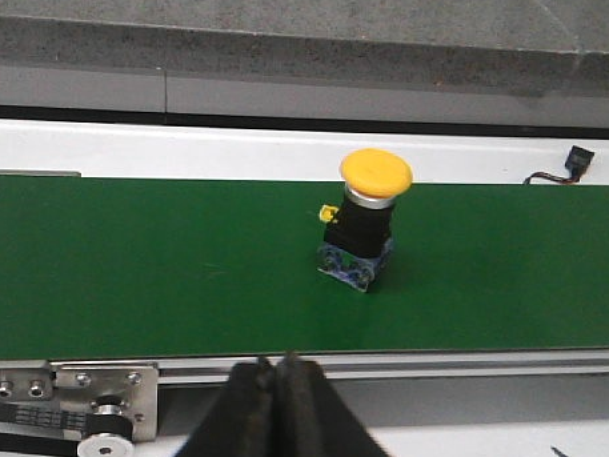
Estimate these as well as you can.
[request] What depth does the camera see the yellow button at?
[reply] 33.7 cm
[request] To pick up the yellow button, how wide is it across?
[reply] 3.8 cm
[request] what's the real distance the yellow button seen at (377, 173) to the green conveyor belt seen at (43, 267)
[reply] 19.1 cm
